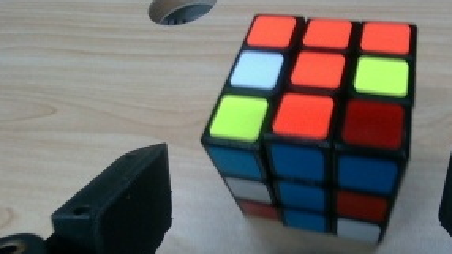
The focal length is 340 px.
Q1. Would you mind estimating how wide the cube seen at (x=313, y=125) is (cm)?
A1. roughly 5.5cm

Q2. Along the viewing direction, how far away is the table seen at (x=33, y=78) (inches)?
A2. Its depth is about 8.5in.

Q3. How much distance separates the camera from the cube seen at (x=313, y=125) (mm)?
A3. Looks like 91mm.

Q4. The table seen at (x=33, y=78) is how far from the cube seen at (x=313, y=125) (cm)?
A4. That's roughly 20.8cm.

